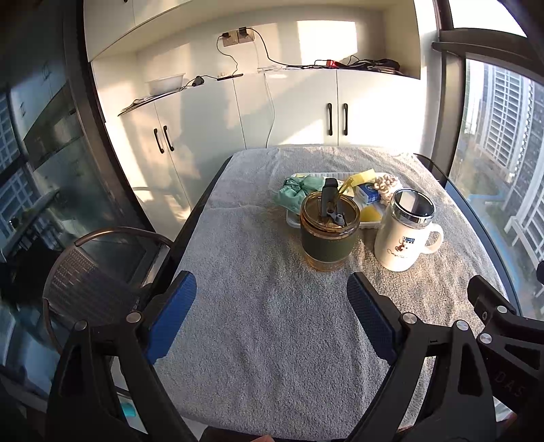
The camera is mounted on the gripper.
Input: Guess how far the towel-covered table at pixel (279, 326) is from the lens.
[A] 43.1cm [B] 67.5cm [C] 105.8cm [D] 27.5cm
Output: [D] 27.5cm
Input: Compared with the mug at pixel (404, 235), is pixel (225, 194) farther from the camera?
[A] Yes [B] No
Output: [A] Yes
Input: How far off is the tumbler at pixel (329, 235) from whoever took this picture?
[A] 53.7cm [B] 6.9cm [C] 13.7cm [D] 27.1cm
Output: [D] 27.1cm
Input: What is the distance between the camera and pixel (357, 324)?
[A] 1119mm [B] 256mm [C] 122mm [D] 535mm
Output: [B] 256mm
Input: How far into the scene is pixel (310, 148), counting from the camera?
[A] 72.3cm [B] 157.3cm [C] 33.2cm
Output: [A] 72.3cm
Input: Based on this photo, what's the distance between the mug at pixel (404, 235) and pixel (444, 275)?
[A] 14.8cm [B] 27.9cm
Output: [A] 14.8cm
